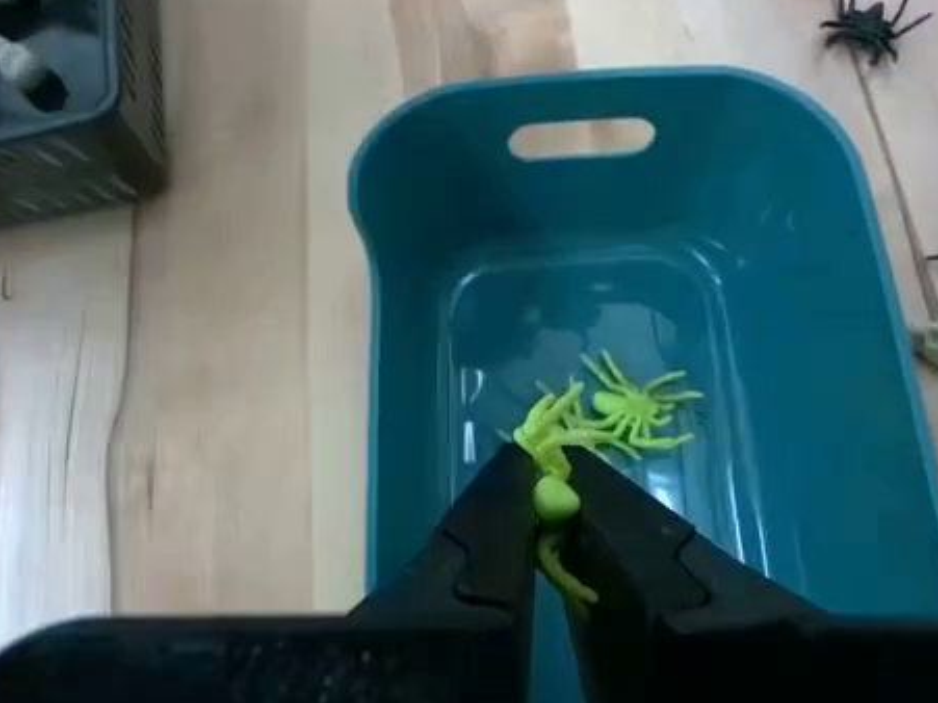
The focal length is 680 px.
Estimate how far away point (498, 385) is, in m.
0.18
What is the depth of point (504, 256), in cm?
18.8
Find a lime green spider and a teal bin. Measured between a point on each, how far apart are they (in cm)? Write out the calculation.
Lime green spider: pixel (637, 410), depth ≈ 17.2 cm
Teal bin: pixel (683, 256), depth ≈ 18.4 cm
Gap in the image plane ≈ 4.4 cm
Depth gap = 18.4 - 17.2 = 1.2 cm
Total distance = sqrt(gap in the image plane^2 + depth gap^2) = sqrt(4.4^2 + 1.2^2) = 4.6 cm
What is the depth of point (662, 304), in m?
0.18
